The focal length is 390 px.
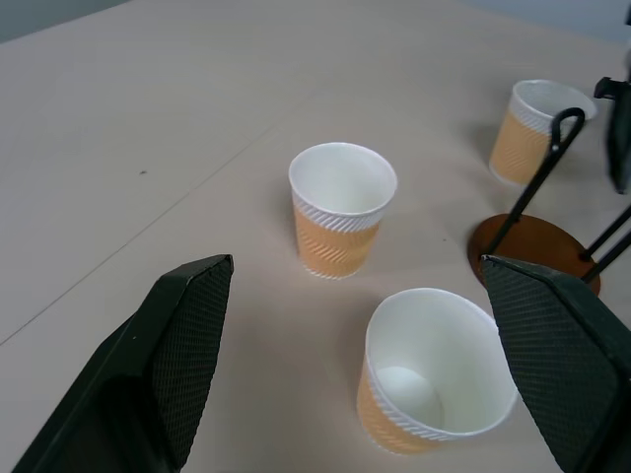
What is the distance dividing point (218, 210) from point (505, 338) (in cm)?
28.3

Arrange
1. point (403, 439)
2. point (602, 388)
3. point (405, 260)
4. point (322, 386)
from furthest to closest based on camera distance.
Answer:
point (405, 260) > point (322, 386) > point (403, 439) > point (602, 388)

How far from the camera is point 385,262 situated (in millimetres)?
315

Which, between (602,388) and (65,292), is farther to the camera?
(65,292)

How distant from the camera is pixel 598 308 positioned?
69 mm

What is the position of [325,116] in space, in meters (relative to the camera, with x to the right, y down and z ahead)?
(0.011, -0.140, 0.446)

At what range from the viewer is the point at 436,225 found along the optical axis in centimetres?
35.0

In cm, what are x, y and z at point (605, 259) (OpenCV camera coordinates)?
(19.0, 1.4, 25.3)

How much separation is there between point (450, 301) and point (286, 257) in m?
0.142

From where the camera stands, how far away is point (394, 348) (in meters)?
0.236

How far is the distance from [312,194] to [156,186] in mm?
160

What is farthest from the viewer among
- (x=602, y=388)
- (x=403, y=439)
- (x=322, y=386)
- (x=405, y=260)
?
(x=405, y=260)

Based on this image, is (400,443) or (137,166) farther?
(137,166)

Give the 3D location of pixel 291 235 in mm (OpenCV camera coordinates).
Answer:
(-20, -3, 324)

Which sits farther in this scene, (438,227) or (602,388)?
(438,227)

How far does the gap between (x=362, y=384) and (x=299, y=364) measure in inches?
2.26

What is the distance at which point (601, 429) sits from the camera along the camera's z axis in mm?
61

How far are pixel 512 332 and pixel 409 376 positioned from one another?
174 mm

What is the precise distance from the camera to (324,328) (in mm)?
271

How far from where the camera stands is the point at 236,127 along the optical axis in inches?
16.58

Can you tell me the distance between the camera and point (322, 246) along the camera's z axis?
0.265m

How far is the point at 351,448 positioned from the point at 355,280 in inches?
4.65

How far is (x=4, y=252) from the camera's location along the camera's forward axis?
300 mm
